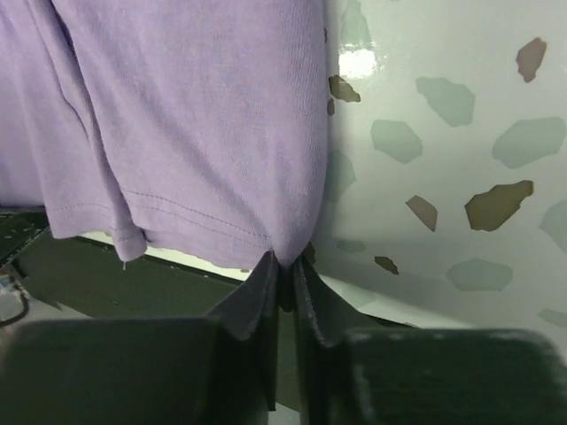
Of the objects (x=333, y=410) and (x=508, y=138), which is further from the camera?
(x=508, y=138)

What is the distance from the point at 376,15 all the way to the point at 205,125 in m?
0.07

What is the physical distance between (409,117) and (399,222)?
0.121 ft

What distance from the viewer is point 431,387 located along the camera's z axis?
30 mm

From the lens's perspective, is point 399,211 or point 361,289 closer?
point 399,211

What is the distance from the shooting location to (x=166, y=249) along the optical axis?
0.659 ft

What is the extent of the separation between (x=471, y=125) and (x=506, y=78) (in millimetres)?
13

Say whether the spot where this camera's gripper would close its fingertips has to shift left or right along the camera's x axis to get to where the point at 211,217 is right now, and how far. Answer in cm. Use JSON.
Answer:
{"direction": "left", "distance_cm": 3.4}

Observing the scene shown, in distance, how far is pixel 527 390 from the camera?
0.03m

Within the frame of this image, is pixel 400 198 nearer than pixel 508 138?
No

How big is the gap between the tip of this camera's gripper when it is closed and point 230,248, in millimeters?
27

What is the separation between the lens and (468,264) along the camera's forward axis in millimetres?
114

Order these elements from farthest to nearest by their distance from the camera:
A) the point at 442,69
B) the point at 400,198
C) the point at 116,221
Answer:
the point at 116,221, the point at 400,198, the point at 442,69

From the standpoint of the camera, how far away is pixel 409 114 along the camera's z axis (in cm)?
9.5

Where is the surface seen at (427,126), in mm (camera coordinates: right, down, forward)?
(37, -25, 94)

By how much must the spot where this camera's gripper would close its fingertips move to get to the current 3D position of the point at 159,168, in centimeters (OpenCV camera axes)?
(-5.6, -3.9, 0.2)

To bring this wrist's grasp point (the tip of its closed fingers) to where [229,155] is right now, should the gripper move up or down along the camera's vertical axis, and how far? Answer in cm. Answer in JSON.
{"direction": "up", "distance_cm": 4.1}

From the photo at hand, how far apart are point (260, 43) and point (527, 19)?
0.06m

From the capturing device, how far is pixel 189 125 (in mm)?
132

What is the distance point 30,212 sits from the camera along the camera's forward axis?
0.22m

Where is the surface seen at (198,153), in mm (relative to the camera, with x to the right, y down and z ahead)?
(-37, -26, 138)

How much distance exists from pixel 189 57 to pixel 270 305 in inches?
3.31

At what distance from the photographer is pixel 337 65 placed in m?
0.10

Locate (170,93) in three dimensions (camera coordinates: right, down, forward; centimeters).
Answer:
(-4.4, -4.6, 12.7)

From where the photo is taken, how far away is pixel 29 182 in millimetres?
220

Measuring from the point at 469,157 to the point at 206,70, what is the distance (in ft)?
0.28

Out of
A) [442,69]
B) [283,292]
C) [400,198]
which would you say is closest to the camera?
[442,69]
